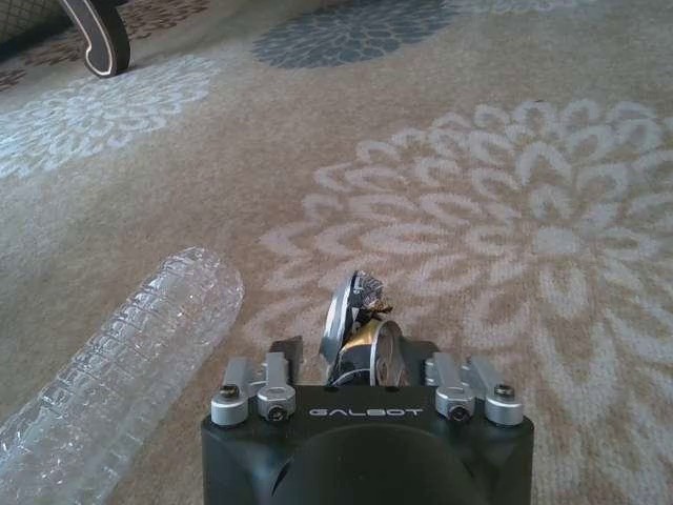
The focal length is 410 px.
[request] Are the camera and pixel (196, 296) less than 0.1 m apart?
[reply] no
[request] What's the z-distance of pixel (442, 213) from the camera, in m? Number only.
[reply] 0.342
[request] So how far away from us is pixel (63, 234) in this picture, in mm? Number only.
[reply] 438
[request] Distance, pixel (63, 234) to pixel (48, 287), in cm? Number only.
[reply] 8.5
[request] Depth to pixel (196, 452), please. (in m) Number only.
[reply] 0.241
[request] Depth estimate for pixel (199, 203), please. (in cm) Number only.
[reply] 42.7
